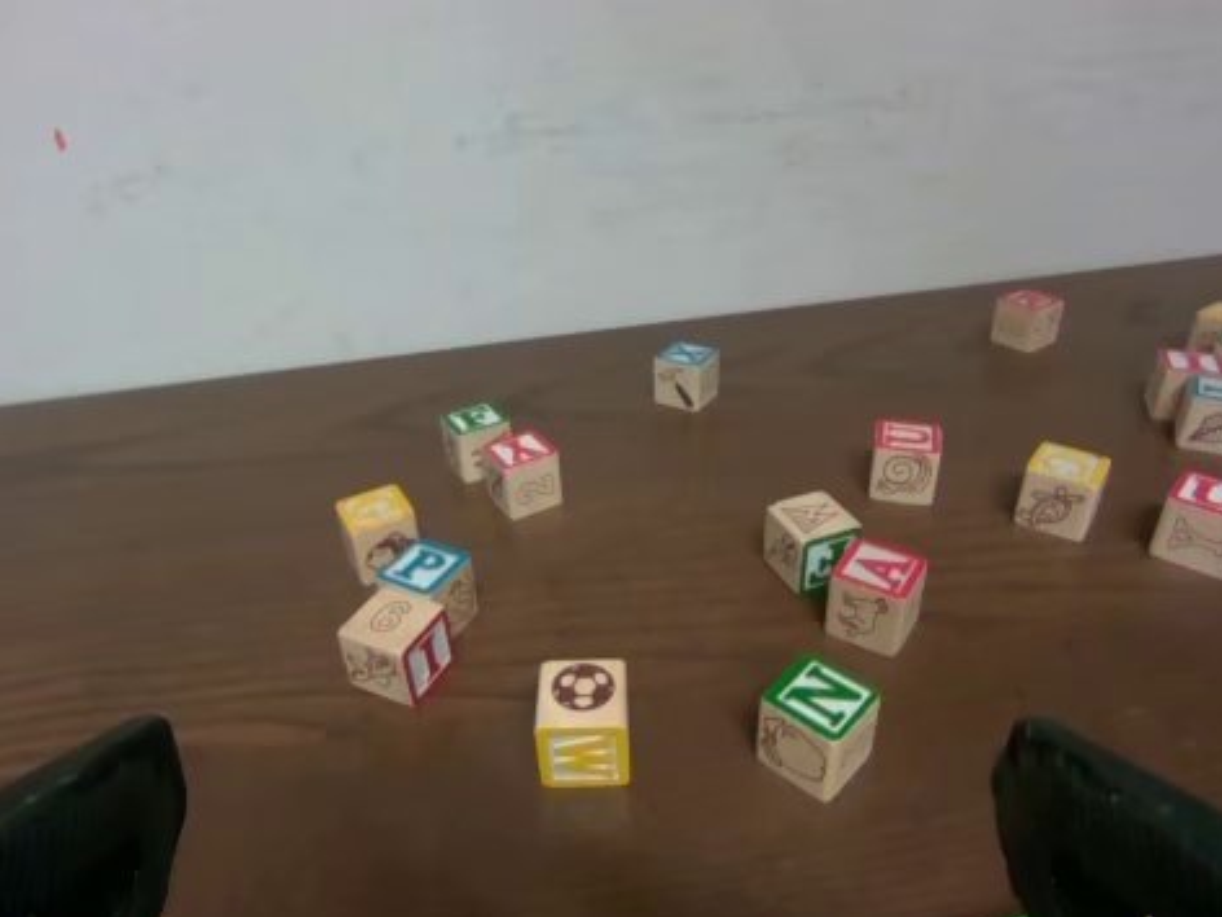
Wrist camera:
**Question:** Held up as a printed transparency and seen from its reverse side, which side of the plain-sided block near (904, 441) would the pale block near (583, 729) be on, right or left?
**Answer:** right

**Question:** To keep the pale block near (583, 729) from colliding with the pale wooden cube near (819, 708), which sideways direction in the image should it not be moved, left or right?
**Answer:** right

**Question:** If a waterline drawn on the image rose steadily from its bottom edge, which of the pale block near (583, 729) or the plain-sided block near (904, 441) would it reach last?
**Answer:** the plain-sided block

